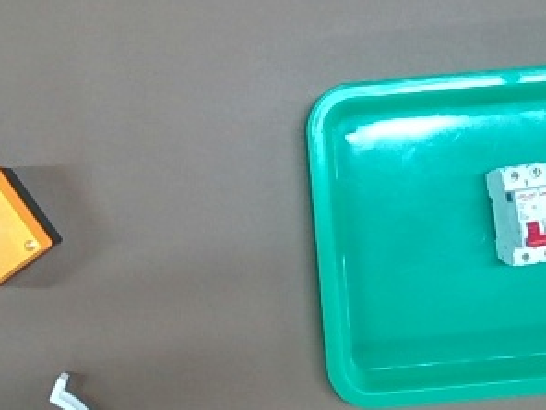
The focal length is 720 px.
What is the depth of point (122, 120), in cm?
59.3
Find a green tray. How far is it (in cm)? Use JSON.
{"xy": [432, 324], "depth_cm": 60.7}
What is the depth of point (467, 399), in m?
0.59
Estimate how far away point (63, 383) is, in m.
0.60
